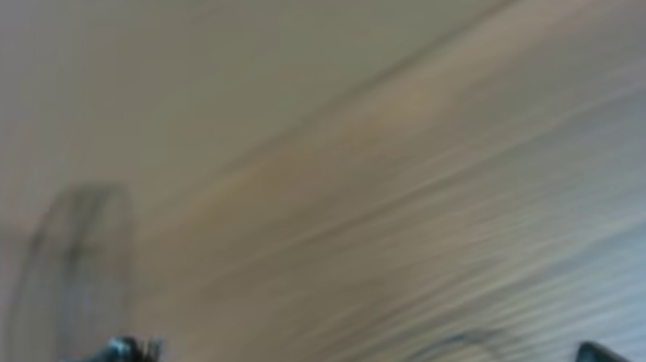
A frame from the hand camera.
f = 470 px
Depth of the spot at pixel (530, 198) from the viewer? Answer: 38.1 centimeters.
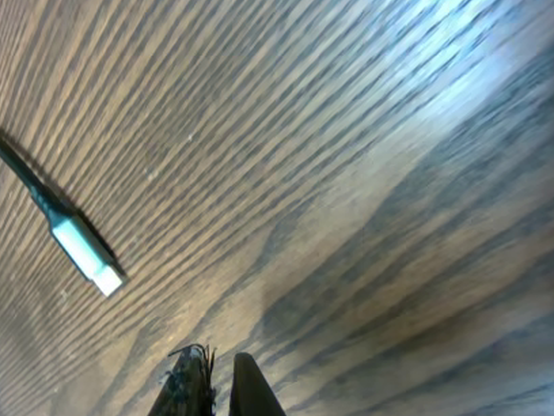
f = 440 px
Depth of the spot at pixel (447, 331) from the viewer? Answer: 9.5 centimeters.
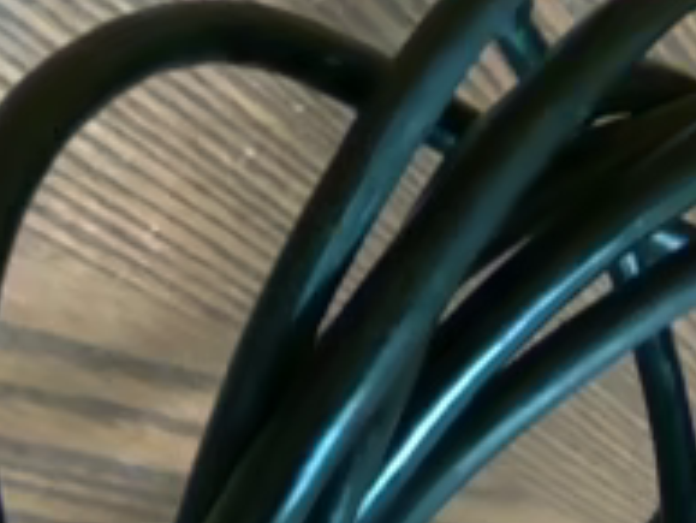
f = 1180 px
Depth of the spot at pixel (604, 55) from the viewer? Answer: 9.6 centimeters.
